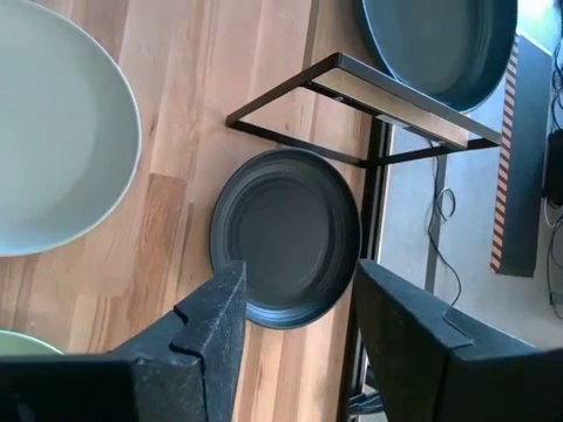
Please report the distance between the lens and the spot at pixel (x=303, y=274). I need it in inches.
17.7
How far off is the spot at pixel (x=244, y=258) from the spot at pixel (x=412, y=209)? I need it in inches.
62.6
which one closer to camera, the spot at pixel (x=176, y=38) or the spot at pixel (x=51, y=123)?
spot at pixel (x=51, y=123)
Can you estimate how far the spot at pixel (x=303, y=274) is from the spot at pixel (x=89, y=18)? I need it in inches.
13.3
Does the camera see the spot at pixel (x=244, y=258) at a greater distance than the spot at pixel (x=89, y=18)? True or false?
True
